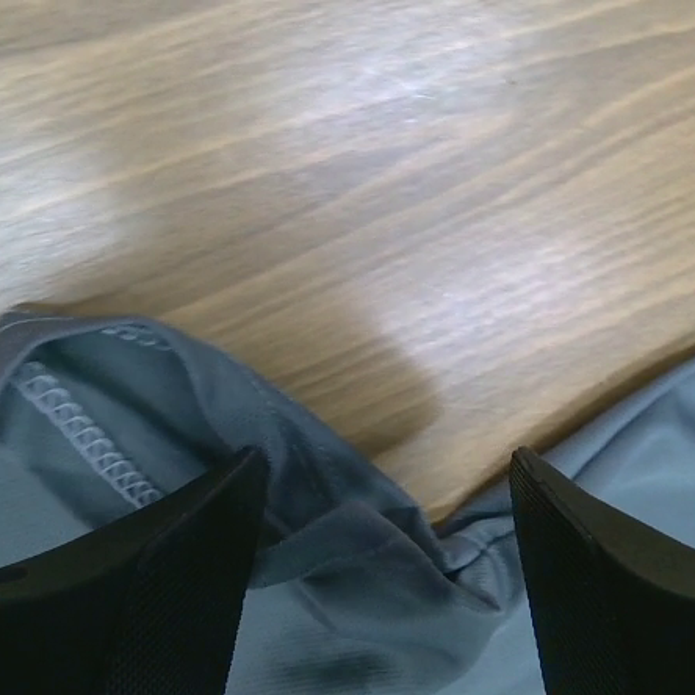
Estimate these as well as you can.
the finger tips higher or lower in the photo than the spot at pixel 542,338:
lower
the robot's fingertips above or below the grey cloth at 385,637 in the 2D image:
above
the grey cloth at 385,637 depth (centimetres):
18.1
